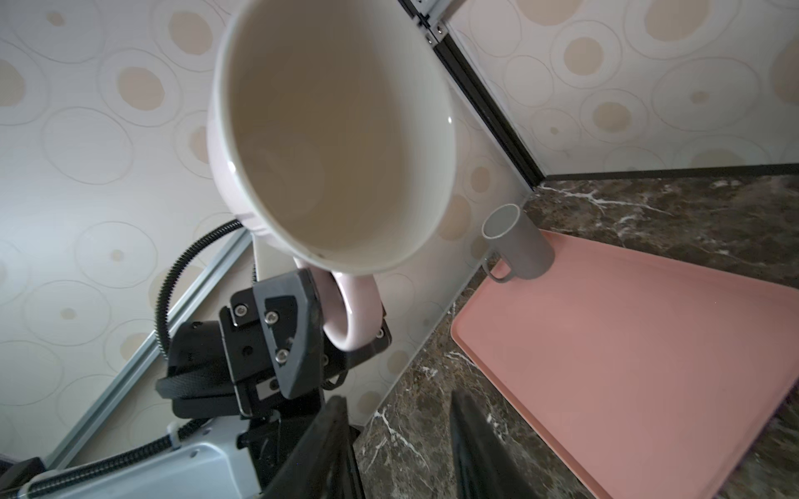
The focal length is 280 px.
Answer true or false: in the wrist camera view, the gripper is to the right of the grey mug. false
To drag the pink tray @ (639, 352) toward the centre of the photo, which way should it be pulled, right or left? left
If the pink tray @ (639, 352) were nudged away from the picture's centre line, which way would it travel, right or left? right
